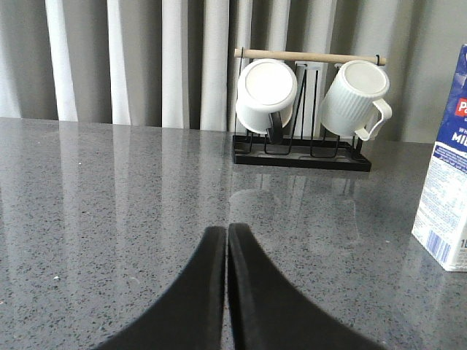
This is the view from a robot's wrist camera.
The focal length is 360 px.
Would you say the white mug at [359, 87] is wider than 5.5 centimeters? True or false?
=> True.
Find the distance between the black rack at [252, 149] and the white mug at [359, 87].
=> Just about 21.4 centimeters.
